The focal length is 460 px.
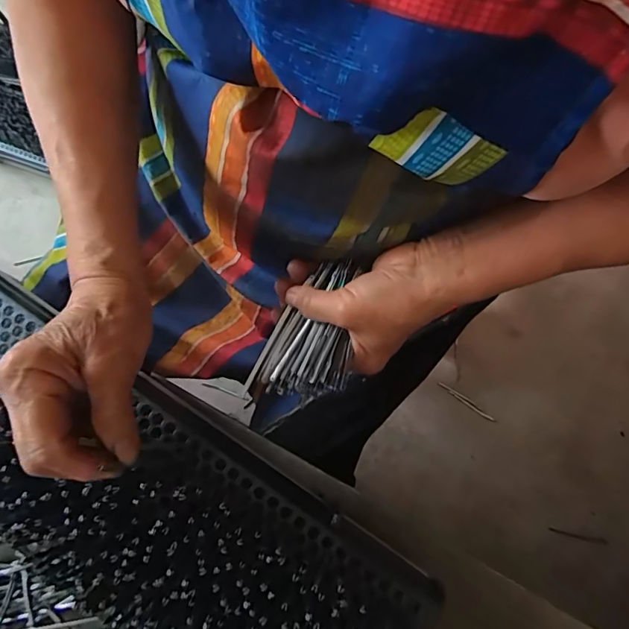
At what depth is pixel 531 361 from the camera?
93.6 cm

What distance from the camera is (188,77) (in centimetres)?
27.6

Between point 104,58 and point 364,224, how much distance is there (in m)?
0.20

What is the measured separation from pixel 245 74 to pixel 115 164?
12.5 cm

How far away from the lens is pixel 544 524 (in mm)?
873

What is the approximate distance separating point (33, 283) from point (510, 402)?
854 mm

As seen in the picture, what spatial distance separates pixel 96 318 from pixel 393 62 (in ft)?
0.66

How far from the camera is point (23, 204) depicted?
104.5 centimetres

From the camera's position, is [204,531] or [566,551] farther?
[566,551]

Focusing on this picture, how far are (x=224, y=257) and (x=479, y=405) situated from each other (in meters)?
0.71

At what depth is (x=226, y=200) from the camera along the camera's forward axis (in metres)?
0.33

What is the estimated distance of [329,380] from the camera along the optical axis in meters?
0.30

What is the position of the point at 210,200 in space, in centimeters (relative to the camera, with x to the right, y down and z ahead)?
(-7.9, -8.7, 35.0)

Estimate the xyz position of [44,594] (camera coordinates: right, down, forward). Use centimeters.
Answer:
(-23.8, 24.7, 40.4)

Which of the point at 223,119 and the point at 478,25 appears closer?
the point at 478,25

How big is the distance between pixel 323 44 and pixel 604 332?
96.5 centimetres

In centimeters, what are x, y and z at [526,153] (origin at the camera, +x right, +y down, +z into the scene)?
(9.4, -7.2, 20.3)

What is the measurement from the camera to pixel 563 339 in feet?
3.02

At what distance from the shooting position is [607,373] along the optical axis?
92.9 cm

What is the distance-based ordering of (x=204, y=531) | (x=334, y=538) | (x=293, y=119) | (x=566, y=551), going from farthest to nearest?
1. (x=566, y=551)
2. (x=334, y=538)
3. (x=204, y=531)
4. (x=293, y=119)

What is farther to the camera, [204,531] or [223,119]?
[204,531]

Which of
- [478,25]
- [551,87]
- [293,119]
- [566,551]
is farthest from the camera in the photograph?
[566,551]

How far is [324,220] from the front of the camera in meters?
0.30
